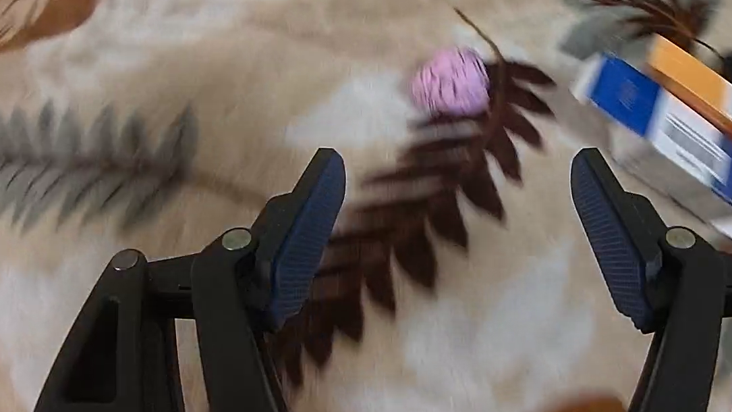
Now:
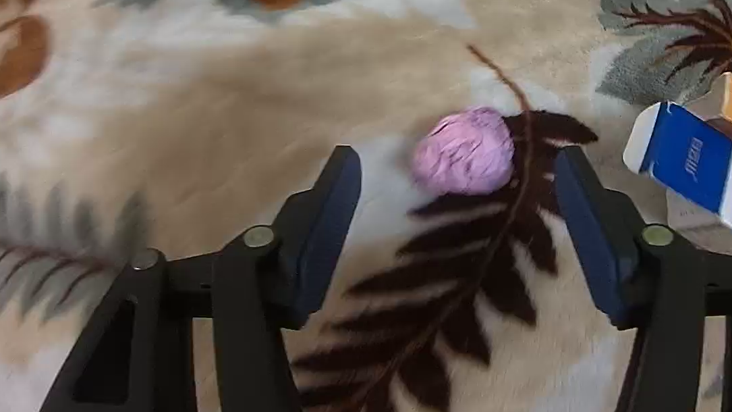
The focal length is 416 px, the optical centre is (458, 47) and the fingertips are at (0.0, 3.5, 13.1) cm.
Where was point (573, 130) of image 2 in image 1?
[536, 76]
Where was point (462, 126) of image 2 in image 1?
[452, 59]
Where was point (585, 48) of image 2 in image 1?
[549, 18]
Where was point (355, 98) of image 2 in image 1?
[369, 41]
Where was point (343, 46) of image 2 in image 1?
[360, 2]
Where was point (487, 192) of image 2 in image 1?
[469, 113]
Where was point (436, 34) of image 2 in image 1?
out of view
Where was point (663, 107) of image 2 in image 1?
[605, 57]
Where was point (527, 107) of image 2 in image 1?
[501, 57]
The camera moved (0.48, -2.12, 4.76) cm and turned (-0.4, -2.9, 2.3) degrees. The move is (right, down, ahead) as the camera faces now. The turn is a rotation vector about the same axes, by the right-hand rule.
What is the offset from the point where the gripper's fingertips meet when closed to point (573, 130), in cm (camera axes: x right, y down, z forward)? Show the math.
Match in image 1: (536, 76)
Lens distortion: small
Corrected for the turn = (536, 76) rotated by (0.4, 2.9, -2.3) degrees = (559, 70)
Parallax in y = 70 - 130 = -60 px
Pixels from centre = 70 - 47 = 23 px
Depth = (focal length * move down - pixels from centre * move ahead) / parallax = (416 * (-2.12) - 23 * 4.76) / (-60) = (-881.92 - 109.48) / (-60) = -991.4 / (-60) = 16.5 cm
Right of the camera ≈ 4.7 cm
Down from the camera ≈ 3.4 cm
Offset = (right, down, depth) - fingertips = (4.7, 3.4, 16.5) - (0.0, 3.5, 13.1) = (4.7, -0.1, 3.4) cm
Is that point where the fingertips would close? no
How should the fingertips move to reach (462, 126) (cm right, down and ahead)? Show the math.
Match in image 1: (452, 59)
Lens distortion: small
Corrected for the turn = (452, 59) rotated by (0.4, 2.9, -2.3) degrees = (473, 56)
Parallax in y = 56 - 126 = -70 px
Pixels from centre = 56 - 47 = 9 px
Depth = (focal length * move down - pixels from centre * move ahead) / parallax = (416 * (-2.12) - 9 * 4.76) / (-70) = (-881.92 - 42.84) / (-70) = -924.76 / (-70) = 13.2 cm
Right of the camera = (x - centre x) * depth / focal length = (462 - 458) * 13.2 / 416 = 0.1 cm
Down from the camera = (y - centre y) * depth / focal length = (126 - 47) * 13.2 / 416 = 2.5 cm
Offset = (right, down, depth) - fingertips = (0.1, 2.5, 13.2) - (0.0, 3.5, 13.1) = (0.1, -1.0, 0.1) cm
Is that point where the fingertips would close? yes
